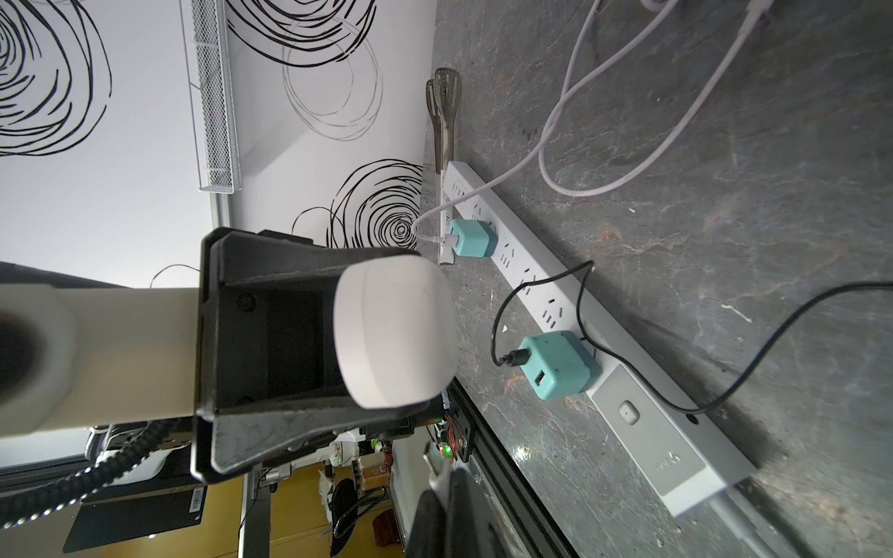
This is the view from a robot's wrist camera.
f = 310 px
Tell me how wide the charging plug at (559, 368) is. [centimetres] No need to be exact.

That'd be about 5 centimetres.

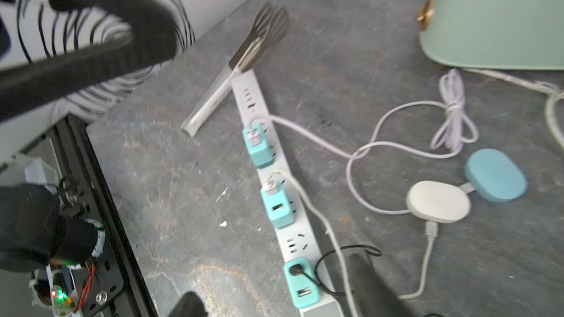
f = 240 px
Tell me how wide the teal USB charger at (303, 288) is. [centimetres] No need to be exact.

That'd be about 3 centimetres.

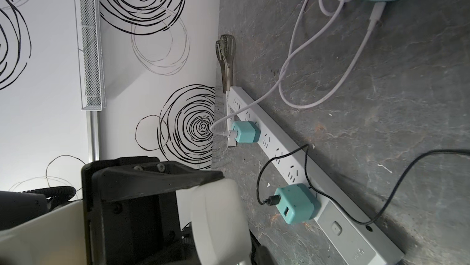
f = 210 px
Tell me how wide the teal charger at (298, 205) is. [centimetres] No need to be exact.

That'd be about 6 centimetres.

